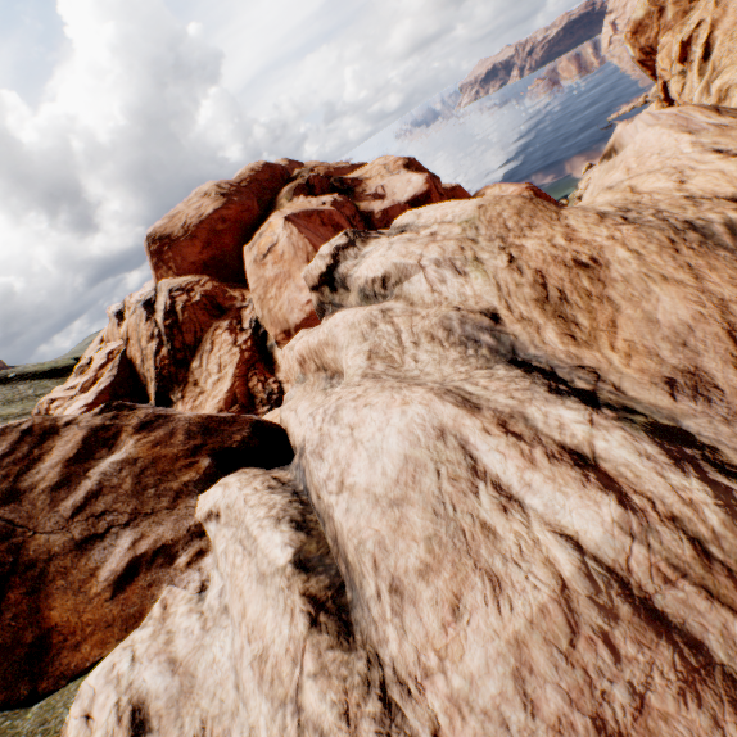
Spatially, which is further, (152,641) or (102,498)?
(102,498)

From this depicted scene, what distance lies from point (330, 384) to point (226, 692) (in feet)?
10.3

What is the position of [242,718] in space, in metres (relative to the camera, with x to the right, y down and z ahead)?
(-0.78, 2.15, 2.53)

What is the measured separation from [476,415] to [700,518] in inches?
46.7

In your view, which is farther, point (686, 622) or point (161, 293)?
point (161, 293)

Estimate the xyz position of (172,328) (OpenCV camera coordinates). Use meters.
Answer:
(-17.78, -3.72, 36.58)

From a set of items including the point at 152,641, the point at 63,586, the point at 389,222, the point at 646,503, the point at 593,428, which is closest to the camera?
the point at 646,503

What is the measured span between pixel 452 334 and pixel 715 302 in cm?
178

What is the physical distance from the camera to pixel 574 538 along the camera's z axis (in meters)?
2.10

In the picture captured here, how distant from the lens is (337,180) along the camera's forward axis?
4747 cm

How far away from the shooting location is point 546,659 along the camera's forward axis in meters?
1.92

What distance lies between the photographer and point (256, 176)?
45892 mm

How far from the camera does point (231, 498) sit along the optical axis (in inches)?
155

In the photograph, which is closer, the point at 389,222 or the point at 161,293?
the point at 161,293

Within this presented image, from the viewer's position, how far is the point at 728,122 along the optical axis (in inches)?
169

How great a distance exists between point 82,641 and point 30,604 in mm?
681

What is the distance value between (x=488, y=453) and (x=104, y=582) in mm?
3702

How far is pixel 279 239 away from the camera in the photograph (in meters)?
31.1

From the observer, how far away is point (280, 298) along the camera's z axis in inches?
1247

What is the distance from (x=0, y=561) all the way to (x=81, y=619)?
3.65ft

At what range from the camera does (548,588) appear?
2006 mm

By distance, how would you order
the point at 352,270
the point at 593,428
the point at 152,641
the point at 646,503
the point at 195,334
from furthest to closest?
the point at 195,334 > the point at 352,270 > the point at 152,641 > the point at 593,428 > the point at 646,503

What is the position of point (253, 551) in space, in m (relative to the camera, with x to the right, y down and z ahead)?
(-0.88, 1.38, 3.10)
